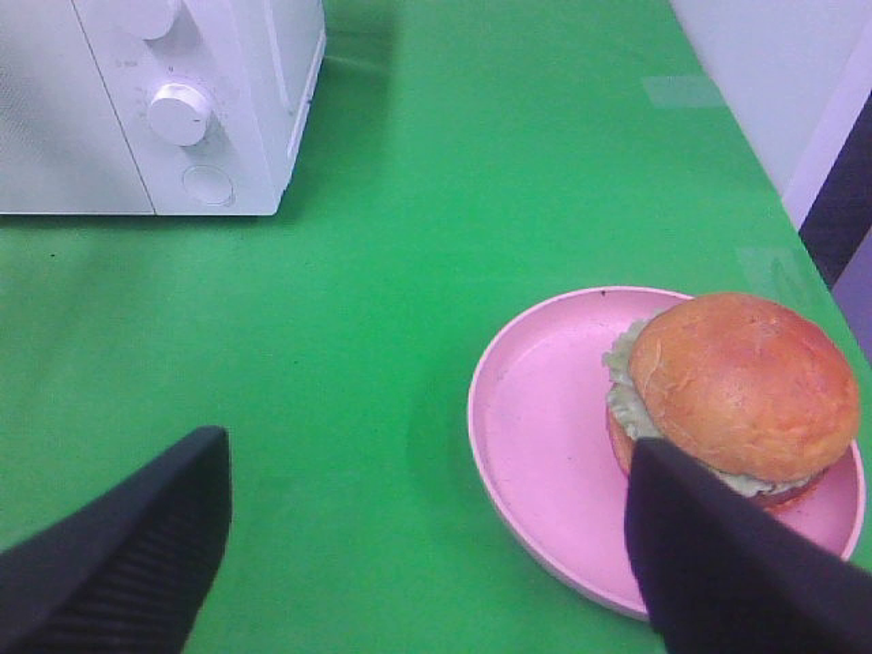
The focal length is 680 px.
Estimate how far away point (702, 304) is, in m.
0.355
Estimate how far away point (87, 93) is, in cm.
43.8
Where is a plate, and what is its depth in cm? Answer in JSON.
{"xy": [555, 483], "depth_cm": 38.4}
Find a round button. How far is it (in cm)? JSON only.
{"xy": [207, 183], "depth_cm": 49.3}
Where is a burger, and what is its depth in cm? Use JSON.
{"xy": [728, 375], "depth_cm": 32.2}
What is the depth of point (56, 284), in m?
0.499
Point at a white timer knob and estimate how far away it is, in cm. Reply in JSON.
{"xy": [180, 109], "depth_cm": 43.4}
